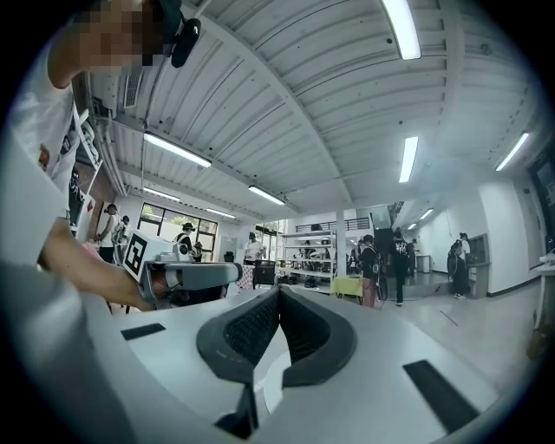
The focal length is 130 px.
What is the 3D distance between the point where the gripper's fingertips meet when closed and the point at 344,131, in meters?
2.421

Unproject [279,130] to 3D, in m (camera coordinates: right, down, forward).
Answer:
(0.008, -1.455, 1.838)

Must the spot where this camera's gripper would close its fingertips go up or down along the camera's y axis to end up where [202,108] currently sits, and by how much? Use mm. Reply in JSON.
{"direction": "up", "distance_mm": 1713}

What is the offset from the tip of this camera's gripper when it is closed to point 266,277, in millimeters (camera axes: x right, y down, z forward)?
(-293, 1273, 2899)

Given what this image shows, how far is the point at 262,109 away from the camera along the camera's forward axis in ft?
4.919

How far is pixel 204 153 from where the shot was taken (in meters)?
2.306

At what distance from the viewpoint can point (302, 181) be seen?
3193 mm

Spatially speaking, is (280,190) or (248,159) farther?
(280,190)

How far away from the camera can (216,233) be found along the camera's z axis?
19.415ft

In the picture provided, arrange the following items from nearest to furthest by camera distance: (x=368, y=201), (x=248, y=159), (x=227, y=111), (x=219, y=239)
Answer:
(x=227, y=111) < (x=248, y=159) < (x=368, y=201) < (x=219, y=239)

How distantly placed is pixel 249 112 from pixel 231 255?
5266 millimetres

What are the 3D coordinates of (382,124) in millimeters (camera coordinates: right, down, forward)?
(1571, -1480, 1397)

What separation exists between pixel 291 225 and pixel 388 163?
487.7 cm

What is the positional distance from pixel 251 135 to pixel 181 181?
109.96 inches

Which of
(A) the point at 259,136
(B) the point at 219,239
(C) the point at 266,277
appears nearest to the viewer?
(A) the point at 259,136

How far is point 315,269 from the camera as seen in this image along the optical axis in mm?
4036

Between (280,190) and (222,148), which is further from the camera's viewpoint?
(280,190)

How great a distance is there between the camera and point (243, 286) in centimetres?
305.1

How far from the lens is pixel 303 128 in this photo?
177.7 centimetres

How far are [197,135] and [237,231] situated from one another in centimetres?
498.0

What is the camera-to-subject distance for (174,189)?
132.39 inches

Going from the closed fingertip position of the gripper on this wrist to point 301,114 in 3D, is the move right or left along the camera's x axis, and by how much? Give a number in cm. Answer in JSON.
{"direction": "right", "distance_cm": 28.6}

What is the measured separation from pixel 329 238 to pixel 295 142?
287.6 centimetres

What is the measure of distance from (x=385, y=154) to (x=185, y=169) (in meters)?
4.475

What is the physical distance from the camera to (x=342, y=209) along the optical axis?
3.977m

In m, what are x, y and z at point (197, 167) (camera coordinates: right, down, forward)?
(-1.961, -1.300, 2.717)
